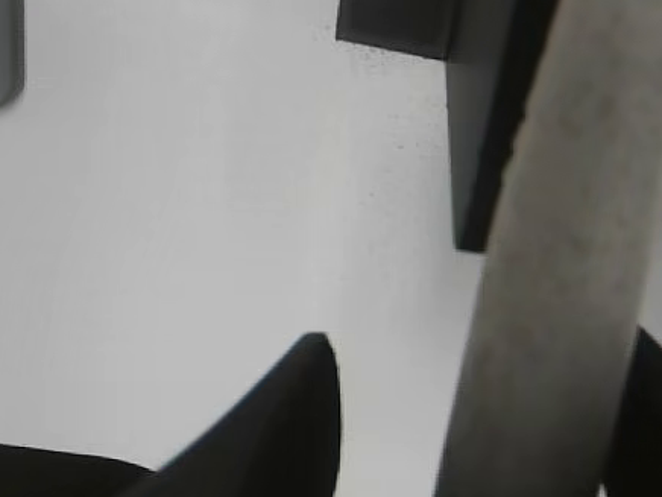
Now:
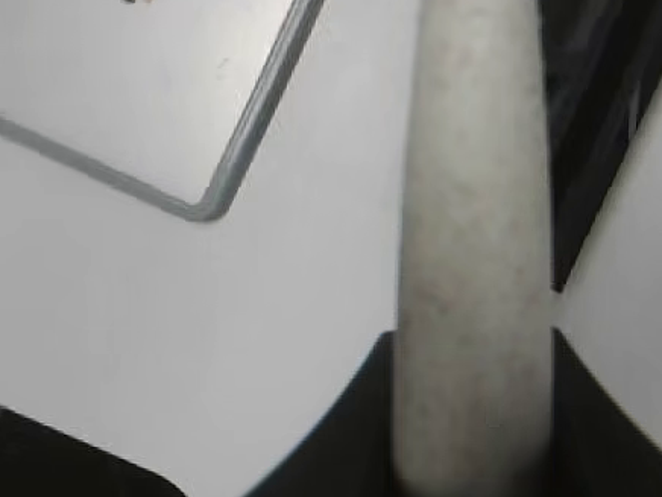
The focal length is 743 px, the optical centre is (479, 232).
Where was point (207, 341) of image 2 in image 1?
[82, 284]
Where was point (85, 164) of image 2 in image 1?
out of view
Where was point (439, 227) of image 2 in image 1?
moved
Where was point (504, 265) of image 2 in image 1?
moved
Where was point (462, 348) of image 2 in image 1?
moved
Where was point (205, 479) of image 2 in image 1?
[162, 449]
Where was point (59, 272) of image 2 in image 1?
out of view
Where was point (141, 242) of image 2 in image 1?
out of view
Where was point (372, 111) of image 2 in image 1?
out of view
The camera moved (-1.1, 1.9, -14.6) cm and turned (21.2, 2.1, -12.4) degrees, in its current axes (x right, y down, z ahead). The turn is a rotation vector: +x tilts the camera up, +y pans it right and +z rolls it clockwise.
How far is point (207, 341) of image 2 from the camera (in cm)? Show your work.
Match in image 1: (82, 284)
Lens distortion: small
With the camera's turn undone = (82, 284) rotated by (-21.2, -2.1, 12.4) degrees = (-20, 480)
Shift in x = -20 - 207 = -227 px
Pixels from centre = -20 - 479 = -499 px
Depth = (focal length * move right - pixels from centre * move ahead) / shift = (743 * (-1.1) - (-499) * (-14.6)) / (-227) = (-817.3 - 7285.4) / (-227) = -8102.7 / (-227) = 35.7 cm
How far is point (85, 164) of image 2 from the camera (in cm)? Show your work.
Match in image 1: out of view, so can't triangulate
Estimated depth: about 34.4 cm
